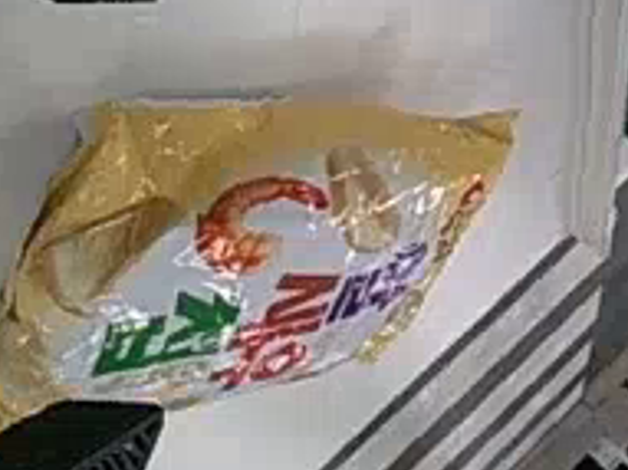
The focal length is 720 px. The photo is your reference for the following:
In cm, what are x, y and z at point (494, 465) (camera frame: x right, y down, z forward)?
(139.4, 177.3, 543.9)

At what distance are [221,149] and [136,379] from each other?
96 millimetres

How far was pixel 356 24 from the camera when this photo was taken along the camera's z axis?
32.8 centimetres

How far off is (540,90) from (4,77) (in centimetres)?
34.2

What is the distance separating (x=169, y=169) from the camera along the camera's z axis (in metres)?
0.267

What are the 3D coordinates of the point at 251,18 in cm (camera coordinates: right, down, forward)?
(-2.5, -8.8, 29.1)

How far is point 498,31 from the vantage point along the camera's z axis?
0.396 m

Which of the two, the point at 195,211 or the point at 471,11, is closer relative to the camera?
the point at 195,211

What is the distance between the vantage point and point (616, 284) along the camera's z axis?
14.349ft

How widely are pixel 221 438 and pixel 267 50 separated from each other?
0.298 m

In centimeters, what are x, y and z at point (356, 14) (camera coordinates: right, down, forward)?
(2.0, -10.1, 32.4)

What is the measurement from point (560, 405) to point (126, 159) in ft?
19.923

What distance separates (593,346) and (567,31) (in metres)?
5.127

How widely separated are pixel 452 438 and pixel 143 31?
4109 millimetres

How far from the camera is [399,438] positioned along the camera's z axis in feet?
11.346

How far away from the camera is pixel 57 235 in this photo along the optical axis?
0.237 m

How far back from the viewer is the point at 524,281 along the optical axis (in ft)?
10.306

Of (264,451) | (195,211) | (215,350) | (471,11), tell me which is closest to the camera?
(195,211)

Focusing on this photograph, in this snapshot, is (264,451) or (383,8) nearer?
(383,8)

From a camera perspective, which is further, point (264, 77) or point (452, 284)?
point (452, 284)

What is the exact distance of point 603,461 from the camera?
8.467 meters

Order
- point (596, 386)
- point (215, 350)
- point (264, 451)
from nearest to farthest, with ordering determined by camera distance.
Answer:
1. point (215, 350)
2. point (264, 451)
3. point (596, 386)

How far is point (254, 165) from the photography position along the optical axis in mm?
276
